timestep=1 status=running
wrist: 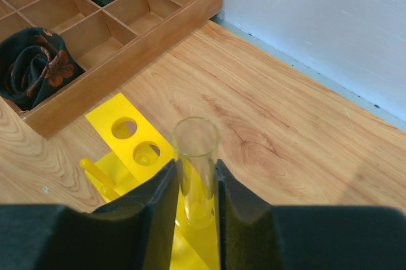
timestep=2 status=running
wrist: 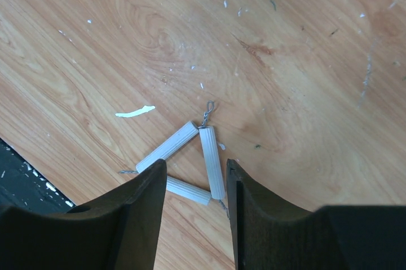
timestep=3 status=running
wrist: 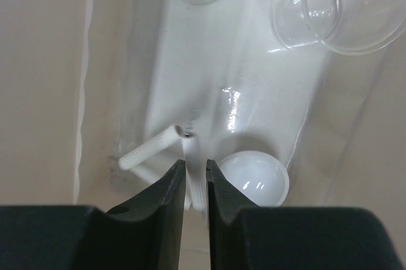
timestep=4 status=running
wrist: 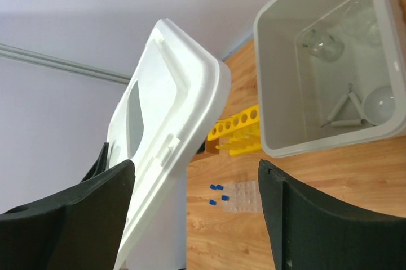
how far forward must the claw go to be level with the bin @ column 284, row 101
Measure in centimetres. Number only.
26.1

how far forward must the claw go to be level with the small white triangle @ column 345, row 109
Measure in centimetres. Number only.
23.7

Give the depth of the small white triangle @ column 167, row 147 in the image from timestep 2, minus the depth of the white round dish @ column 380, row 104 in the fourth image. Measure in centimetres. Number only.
-19.8

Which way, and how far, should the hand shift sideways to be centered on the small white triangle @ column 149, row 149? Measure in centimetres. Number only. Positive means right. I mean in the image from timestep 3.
-3.9

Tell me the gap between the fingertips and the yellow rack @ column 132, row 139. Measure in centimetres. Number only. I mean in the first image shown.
7.7

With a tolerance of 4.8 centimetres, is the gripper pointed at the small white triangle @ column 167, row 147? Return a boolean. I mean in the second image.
true

